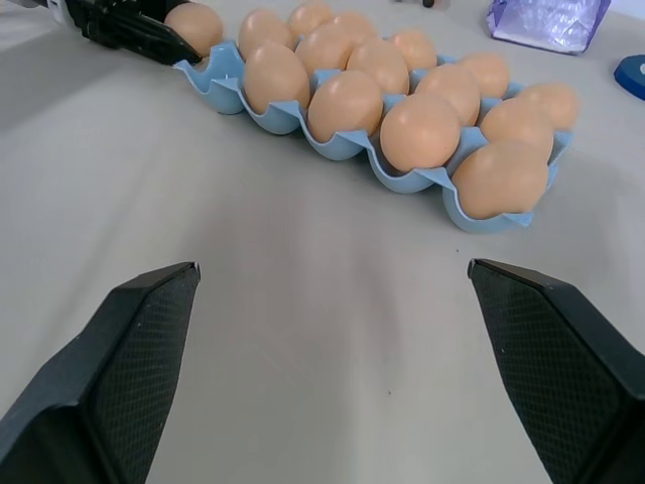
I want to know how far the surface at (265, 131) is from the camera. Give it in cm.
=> 27.7
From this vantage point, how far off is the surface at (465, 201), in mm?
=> 212
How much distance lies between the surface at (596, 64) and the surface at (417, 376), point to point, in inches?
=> 17.3
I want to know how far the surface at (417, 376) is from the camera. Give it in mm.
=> 165
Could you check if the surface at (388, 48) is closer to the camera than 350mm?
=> yep
